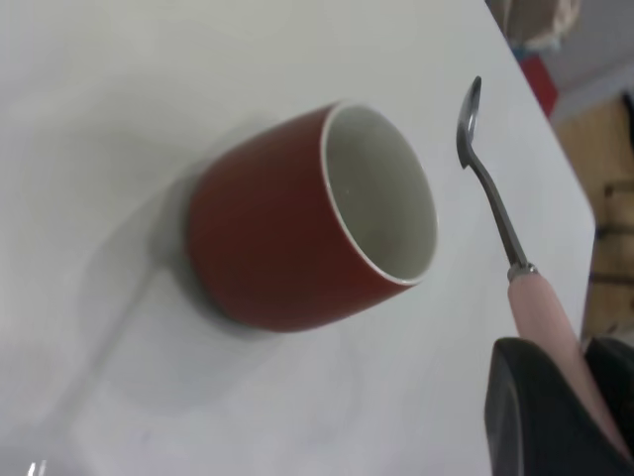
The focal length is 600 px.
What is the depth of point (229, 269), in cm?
25.5
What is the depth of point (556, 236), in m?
0.650
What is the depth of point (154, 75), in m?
0.293
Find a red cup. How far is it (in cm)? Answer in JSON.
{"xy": [296, 238], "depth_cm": 23.3}
